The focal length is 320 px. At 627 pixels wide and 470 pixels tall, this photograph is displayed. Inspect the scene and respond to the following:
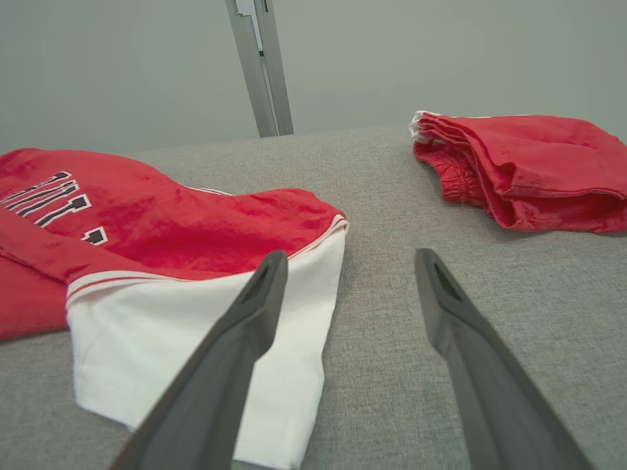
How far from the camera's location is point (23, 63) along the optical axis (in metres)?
0.612

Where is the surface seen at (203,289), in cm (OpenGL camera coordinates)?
(-5.7, -2.8, -17.1)

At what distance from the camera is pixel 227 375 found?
0.070 m

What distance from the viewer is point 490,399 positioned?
60 millimetres

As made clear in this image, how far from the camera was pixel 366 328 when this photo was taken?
0.566 ft

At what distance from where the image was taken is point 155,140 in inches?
27.94

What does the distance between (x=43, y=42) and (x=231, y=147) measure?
1.678 feet

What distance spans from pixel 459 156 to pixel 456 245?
0.074m

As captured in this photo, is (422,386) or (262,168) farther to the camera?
(262,168)

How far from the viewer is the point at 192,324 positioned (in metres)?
0.172

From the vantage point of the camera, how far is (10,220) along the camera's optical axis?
0.721ft

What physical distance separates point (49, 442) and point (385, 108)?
0.692 metres

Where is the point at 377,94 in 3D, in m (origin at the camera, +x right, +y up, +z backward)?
(0.131, 0.290, -0.653)

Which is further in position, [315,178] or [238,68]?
[238,68]

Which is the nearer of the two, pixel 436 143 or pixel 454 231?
pixel 454 231

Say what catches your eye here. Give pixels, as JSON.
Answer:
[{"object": "sleeve", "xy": [194, 339]}]

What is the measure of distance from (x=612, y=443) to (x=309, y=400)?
0.132 meters

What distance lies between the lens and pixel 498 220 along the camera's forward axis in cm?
20.3
